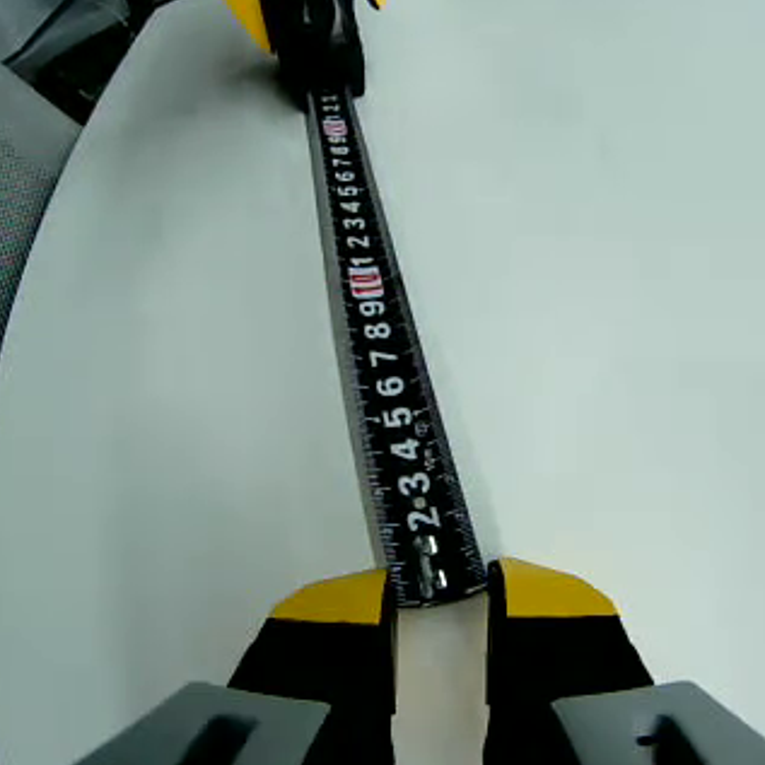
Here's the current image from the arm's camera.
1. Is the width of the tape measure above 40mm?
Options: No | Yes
No
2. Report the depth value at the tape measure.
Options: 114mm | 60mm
114mm
